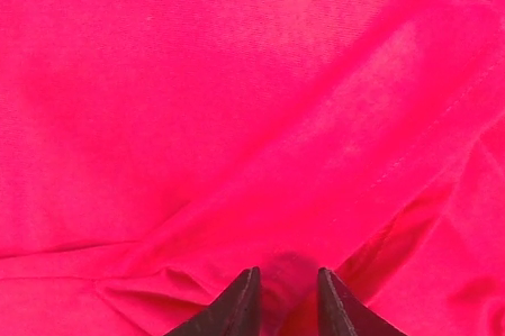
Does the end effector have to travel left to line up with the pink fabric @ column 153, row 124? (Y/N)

Y

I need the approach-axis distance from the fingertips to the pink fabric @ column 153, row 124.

approx. 0.051m

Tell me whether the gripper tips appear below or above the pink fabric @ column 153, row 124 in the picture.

below

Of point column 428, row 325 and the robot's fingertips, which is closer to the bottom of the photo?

point column 428, row 325

